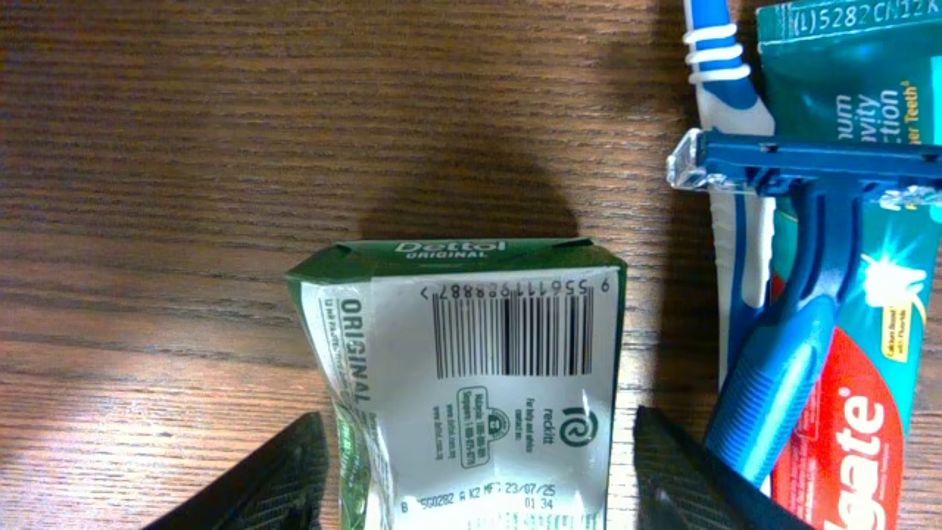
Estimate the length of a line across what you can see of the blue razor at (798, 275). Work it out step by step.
True size ≈ 5.1 cm
Endpoints: (787, 441), (807, 141)
Size in pixels = sqrt((807 - 787)^2 + (441 - 141)^2) = 301 px
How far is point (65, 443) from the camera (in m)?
0.123
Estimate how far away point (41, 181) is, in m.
0.104
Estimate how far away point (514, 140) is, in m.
0.097
